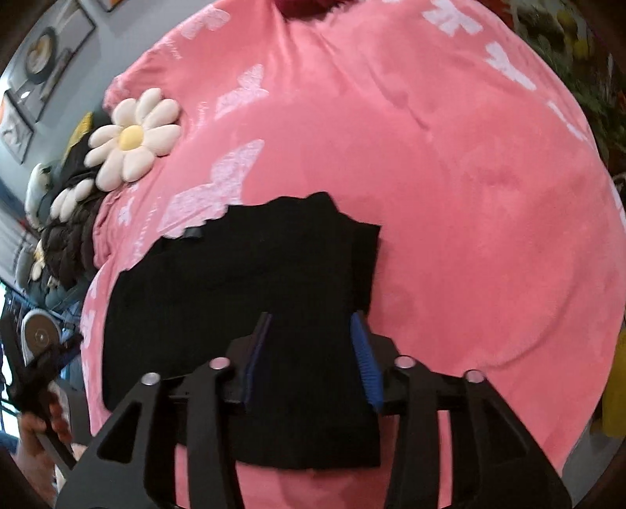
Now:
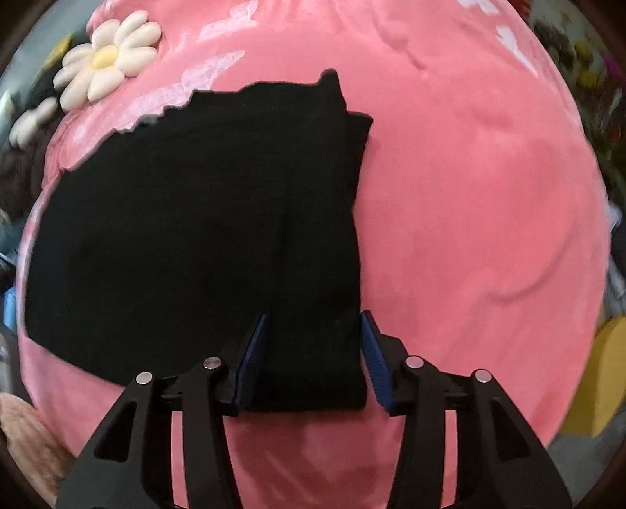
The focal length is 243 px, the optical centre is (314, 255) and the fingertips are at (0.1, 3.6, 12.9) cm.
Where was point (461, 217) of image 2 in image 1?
[465, 297]
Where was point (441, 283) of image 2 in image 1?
[446, 361]
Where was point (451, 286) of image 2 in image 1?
[453, 361]
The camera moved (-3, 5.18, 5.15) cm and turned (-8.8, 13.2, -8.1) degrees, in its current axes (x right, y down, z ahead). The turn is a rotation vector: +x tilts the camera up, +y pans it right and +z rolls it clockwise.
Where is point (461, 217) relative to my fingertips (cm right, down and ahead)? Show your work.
Match in image 1: (465, 297)
Lens distortion: significant, but it mostly cancels in the depth
Without the rotation = (465, 297) rotated by (8.8, -13.2, 8.1) degrees = (390, 272)
Disparity in x = 390 - 461 = -71 px
Pixels from centre = 390 - 314 = 76 px
Depth = (focal length · move right - pixels from centre · move ahead) / disparity = (243 · (-3) - 76 · 5.15) / (-71) = (-729 - 391.4) / (-71) = -1120.4 / (-71) = 15.8 cm
Right of the camera ≈ 11.2 cm
Down from the camera ≈ -2.9 cm
From the fingertips = (right, down, depth) - fingertips = (11.2, -2.9, 15.8) - (0.1, 3.6, 12.9) = (11.1, -6.5, 2.9) cm
Is that point where the fingertips would close? no
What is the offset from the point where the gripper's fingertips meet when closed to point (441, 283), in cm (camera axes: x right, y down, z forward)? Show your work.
Match in image 1: (446, 361)
Lens distortion: too large to triangulate
Depth by eye ≈ 14.2 cm
Right of the camera ≈ 8.3 cm
Down from the camera ≈ 1.9 cm
From the fingertips = (right, down, depth) - fingertips = (8.3, 1.9, 14.2) - (0.1, 3.6, 12.9) = (8.2, -1.7, 1.3) cm
Is that point where the fingertips would close? no
